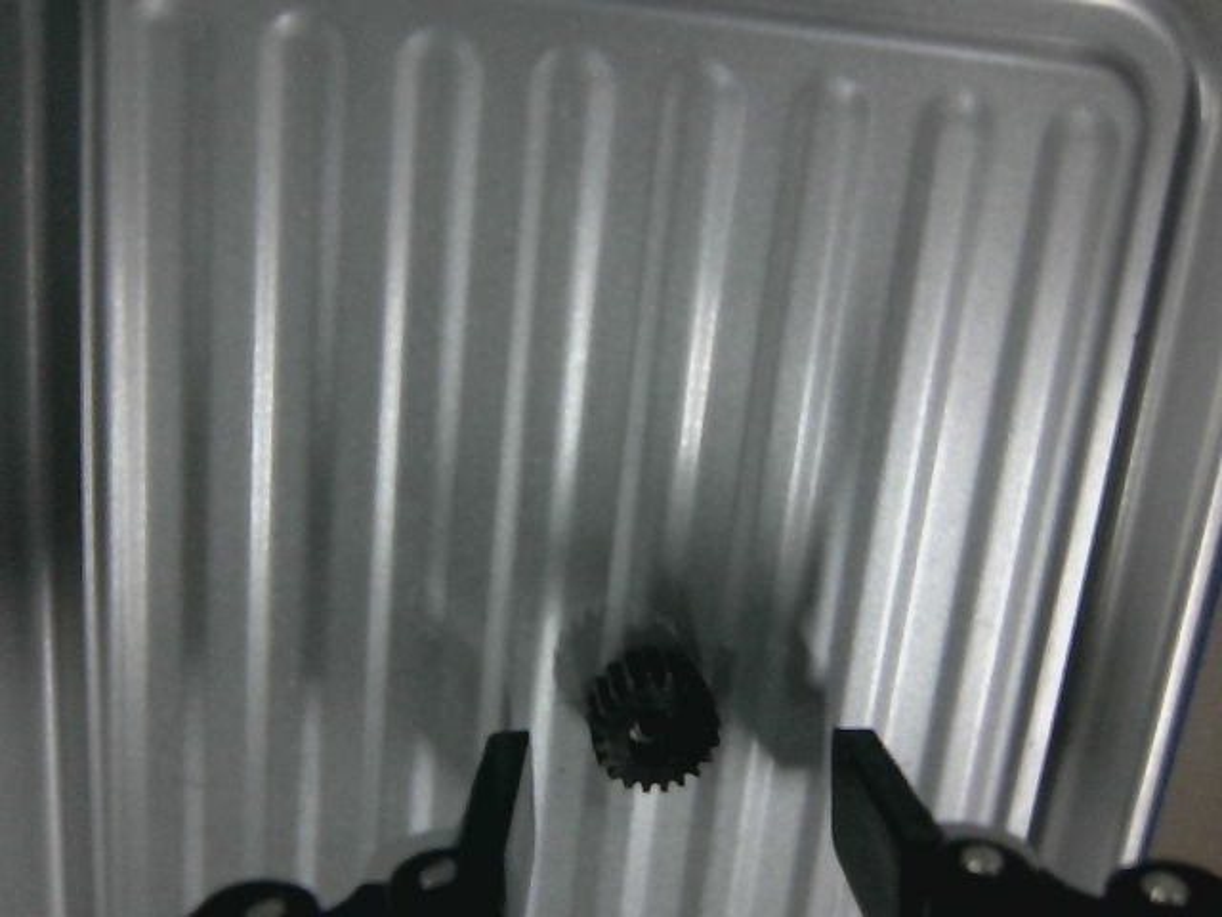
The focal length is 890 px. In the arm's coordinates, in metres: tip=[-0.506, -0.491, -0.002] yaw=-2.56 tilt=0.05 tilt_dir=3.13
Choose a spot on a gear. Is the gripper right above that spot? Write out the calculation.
Gear: at (652, 711)
Going straight down, the gripper lands at: (680, 778)
Offset right in the image ≈ -0.006 m
Offset up in the image ≈ 0.018 m
Image right, in the arm's axes = (cos(yaw), sin(yaw)) = (cos(-2.56), sin(-2.56)) = (-0.836, -0.549)
Image up, in the arm's axes = (-sin(yaw), cos(yaw)) = (0.549, -0.836)
Move = offset right * image right + offset up * image up = -0.006 * (-0.836, -0.549) + 0.018 * (0.549, -0.836) = (0.015, -0.012) m
New position = tip + move = (-0.506, -0.491) + (0.015, -0.012) = (-0.491, -0.503) m
Distance to move = sqrt(0.015^2 + (-0.012)^2) = 0.019 m
Lined up (within 0.02 m)? 0.019 < 0.02, so yes
